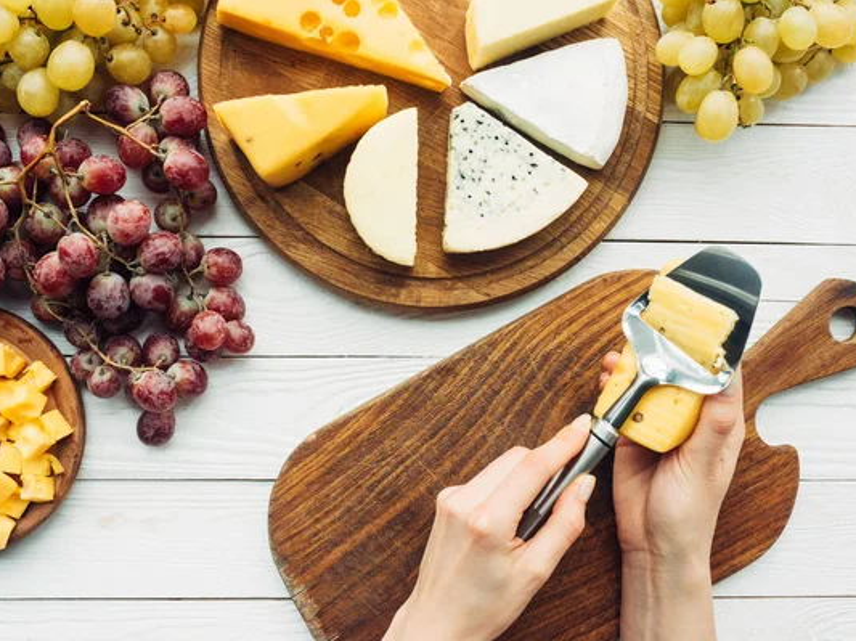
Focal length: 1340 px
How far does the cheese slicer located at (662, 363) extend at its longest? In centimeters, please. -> 22 centimeters
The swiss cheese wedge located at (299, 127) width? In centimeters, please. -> 5 centimeters
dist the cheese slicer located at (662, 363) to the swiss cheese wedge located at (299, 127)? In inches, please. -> 11 inches
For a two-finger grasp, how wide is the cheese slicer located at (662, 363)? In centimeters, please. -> 7 centimeters
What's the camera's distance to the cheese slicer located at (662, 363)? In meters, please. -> 0.83 meters
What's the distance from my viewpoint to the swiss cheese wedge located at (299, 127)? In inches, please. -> 35 inches
